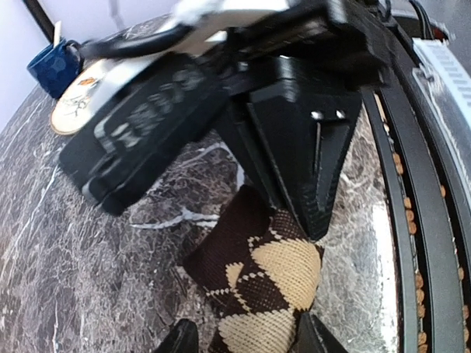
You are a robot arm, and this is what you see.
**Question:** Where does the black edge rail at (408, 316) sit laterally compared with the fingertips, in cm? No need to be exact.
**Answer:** 9 cm right.

